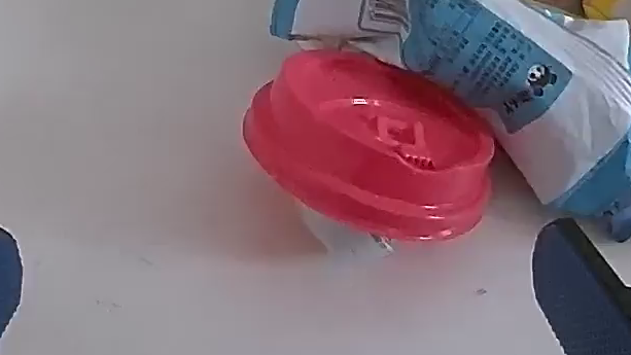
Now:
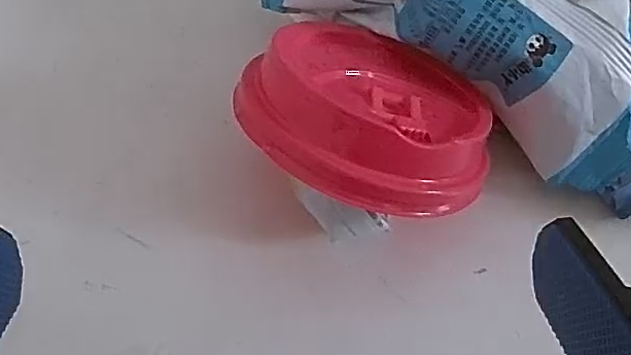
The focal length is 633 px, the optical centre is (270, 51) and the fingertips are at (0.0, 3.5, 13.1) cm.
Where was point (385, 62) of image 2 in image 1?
[390, 90]
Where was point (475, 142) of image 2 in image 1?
[476, 168]
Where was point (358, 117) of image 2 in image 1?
[362, 144]
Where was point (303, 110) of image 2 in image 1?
[309, 136]
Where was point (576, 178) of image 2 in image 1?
[575, 203]
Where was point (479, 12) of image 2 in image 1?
[482, 43]
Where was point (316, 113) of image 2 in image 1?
[322, 139]
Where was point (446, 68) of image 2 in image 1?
[449, 96]
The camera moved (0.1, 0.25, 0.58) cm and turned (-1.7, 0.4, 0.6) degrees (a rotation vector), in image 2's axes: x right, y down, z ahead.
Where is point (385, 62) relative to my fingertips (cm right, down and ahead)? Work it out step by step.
In image 1: (390, 90)
Lens distortion: small
With the camera's turn undone = (390, 90) rotated by (1.7, -0.4, -0.6) degrees = (386, 70)
Parallax in y = 70 - 62 = 8 px, too small to triangulate
Depth ≈ 20.2 cm
Right of the camera = (x - centre x) × depth / focal length = (385 - 270) × 20.2 / 633 = 3.7 cm
Down from the camera = (y - centre y) × depth / focal length = (62 - 51) × 20.2 / 633 = 0.4 cm
From the fingertips = (right, down, depth) - fingertips = (3.7, 0.4, 20.2) - (0.0, 3.5, 13.1) = (3.7, -3.1, 7.1) cm
Is that point where the fingertips would close? no
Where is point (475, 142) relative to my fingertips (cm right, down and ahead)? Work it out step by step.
In image 1: (476, 168)
Lens distortion: small
With the camera's turn undone = (476, 168) rotated by (1.7, -0.4, -0.6) degrees = (471, 146)
Parallax in x = 471 - 475 = -4 px, too small to triangulate
Depth ≈ 17.4 cm
Right of the camera ≈ 5.9 cm
Down from the camera ≈ 2.6 cm
From the fingertips = (right, down, depth) - fingertips = (5.9, 2.6, 17.4) - (0.0, 3.5, 13.1) = (5.9, -0.9, 4.3) cm
Is that point where the fingertips would close? no
